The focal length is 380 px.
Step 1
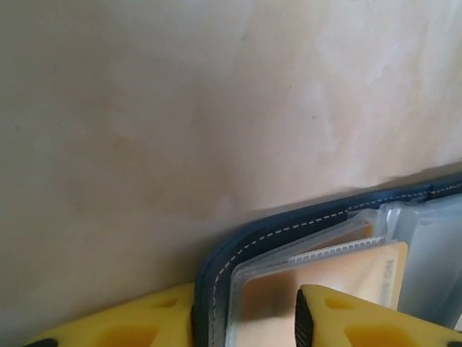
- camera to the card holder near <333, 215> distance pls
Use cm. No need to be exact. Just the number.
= 11
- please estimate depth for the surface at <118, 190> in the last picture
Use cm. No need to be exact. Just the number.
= 7
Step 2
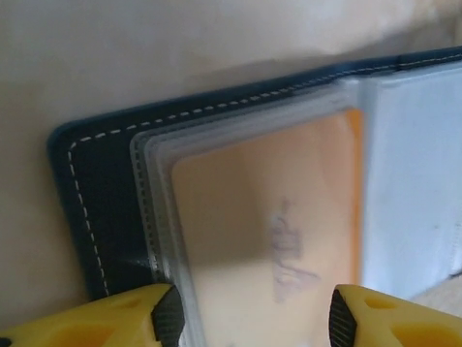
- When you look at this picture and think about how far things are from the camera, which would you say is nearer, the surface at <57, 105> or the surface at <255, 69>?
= surface at <57, 105>
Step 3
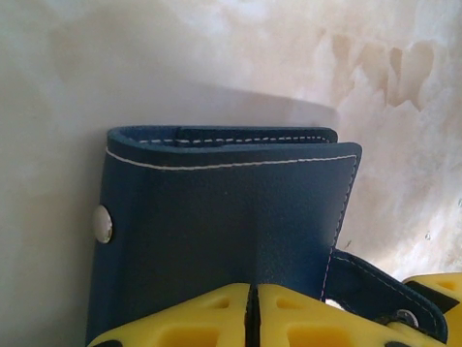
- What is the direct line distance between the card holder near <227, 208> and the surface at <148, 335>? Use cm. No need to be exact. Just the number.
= 3
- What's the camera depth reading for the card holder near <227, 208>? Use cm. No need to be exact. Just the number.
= 8
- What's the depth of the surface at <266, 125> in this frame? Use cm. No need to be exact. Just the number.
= 10
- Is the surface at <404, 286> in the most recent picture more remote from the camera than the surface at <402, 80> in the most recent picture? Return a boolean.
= false
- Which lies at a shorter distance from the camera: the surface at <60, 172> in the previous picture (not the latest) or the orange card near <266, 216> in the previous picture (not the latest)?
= surface at <60, 172> in the previous picture (not the latest)
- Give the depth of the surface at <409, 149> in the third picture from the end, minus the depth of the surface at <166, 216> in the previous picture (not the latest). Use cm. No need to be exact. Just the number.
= 4
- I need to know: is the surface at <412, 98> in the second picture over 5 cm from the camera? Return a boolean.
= true
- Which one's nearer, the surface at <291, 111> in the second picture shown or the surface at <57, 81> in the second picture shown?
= surface at <57, 81> in the second picture shown
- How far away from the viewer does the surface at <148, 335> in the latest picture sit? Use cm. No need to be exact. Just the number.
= 7
